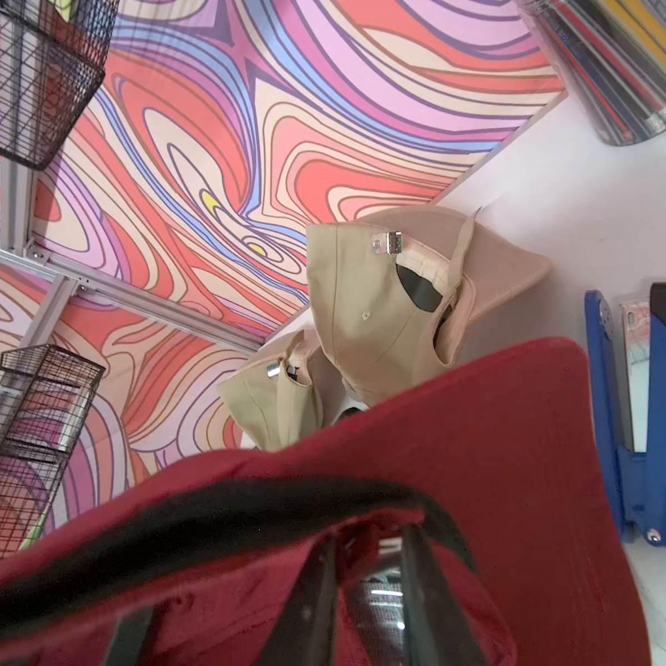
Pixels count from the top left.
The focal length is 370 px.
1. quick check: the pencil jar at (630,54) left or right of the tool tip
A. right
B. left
A. right
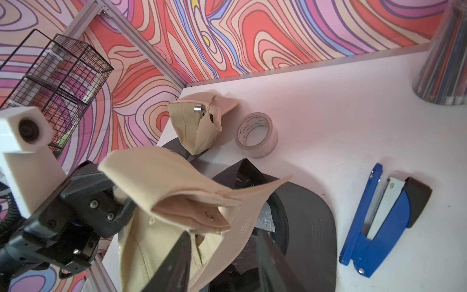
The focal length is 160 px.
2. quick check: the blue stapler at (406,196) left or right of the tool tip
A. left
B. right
B. right
